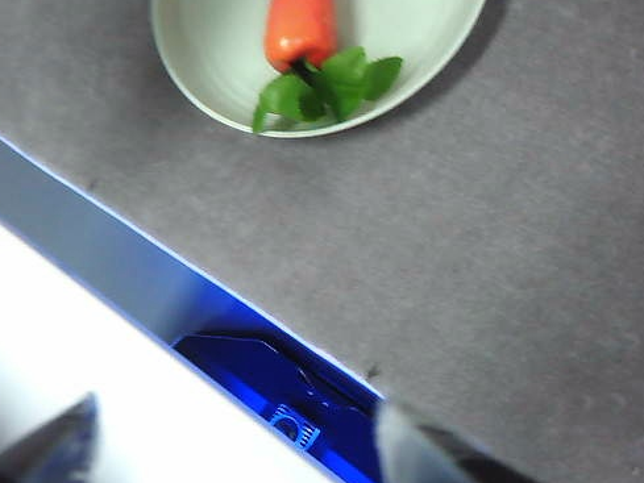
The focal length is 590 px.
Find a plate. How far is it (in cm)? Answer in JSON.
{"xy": [207, 23], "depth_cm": 39.2}
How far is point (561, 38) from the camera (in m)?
0.319
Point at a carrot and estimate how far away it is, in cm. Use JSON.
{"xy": [300, 34], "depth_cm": 33.1}
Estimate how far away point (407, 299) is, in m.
0.323
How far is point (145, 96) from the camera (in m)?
0.397
